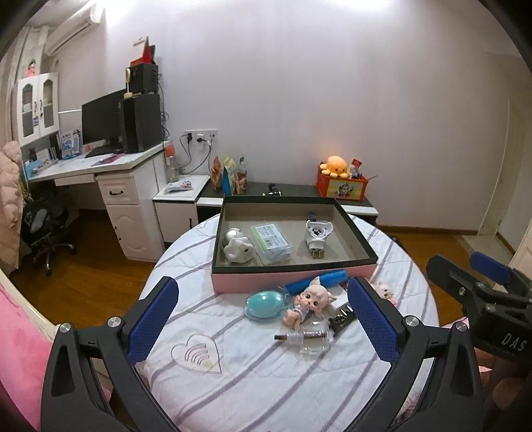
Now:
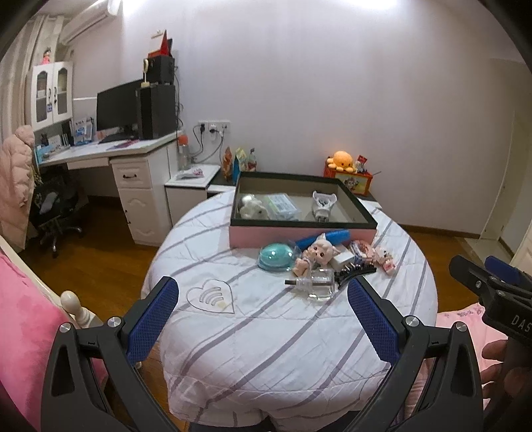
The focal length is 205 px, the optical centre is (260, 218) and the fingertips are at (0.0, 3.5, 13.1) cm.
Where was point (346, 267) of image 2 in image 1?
[342, 312]
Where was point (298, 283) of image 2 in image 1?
[289, 338]
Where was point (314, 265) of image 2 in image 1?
[307, 314]
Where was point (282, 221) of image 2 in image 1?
[270, 266]
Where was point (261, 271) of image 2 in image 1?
[249, 323]
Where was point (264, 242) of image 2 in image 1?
[251, 289]
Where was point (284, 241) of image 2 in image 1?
[273, 287]
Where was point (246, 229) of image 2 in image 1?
[230, 276]
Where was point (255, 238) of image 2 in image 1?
[241, 285]
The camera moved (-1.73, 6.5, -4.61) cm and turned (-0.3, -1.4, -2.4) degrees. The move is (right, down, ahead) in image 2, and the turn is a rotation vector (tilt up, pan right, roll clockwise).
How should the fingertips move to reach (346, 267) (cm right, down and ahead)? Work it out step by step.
Match in image 1: (342, 312)
Lens distortion: too large to triangulate
Depth ≈ 31.7 cm
Right of the camera ≈ 14.4 cm
Down from the camera ≈ 8.2 cm
From the fingertips = (right, down, depth) - fingertips = (14.4, 8.2, 31.7) - (0.0, 3.5, 13.1) = (14.4, 4.7, 18.6) cm
Is that point where the fingertips would close? no
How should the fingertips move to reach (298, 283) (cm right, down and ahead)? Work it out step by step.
Match in image 1: (289, 338)
Lens distortion: too large to triangulate
Depth ≈ 27.8 cm
Right of the camera ≈ 5.4 cm
Down from the camera ≈ 9.2 cm
From the fingertips = (right, down, depth) - fingertips = (5.4, 9.2, 27.8) - (0.0, 3.5, 13.1) = (5.4, 5.7, 14.7) cm
Is that point where the fingertips would close? no
